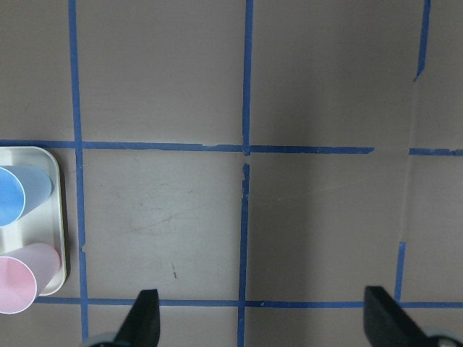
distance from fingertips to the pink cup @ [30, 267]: 0.38 metres
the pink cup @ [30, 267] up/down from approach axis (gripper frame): down 0.09 metres
